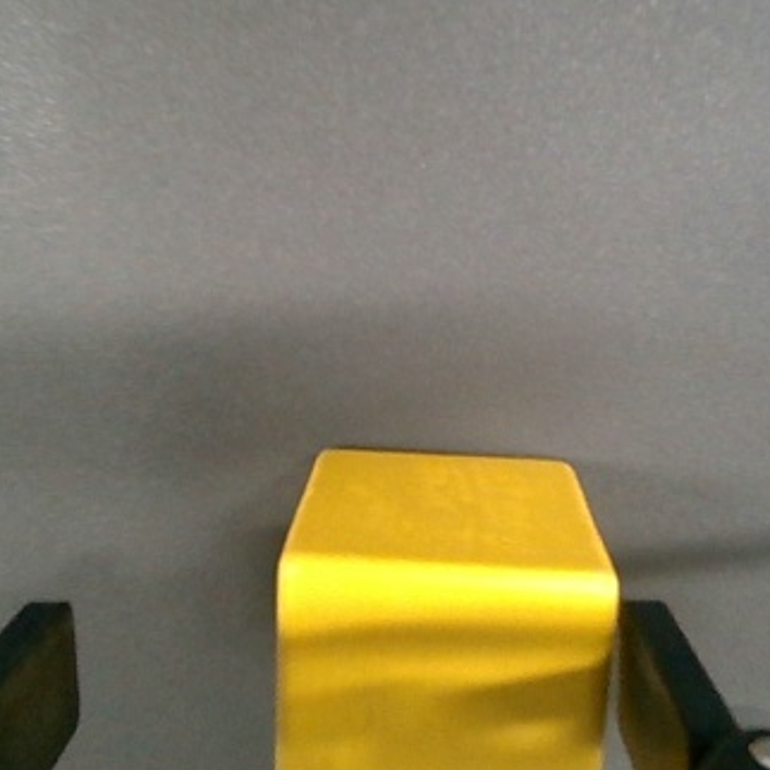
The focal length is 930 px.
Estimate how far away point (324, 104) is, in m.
0.17
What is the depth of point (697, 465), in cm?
17.6
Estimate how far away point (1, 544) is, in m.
0.18
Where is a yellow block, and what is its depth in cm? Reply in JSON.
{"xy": [448, 579], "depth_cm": 12.5}
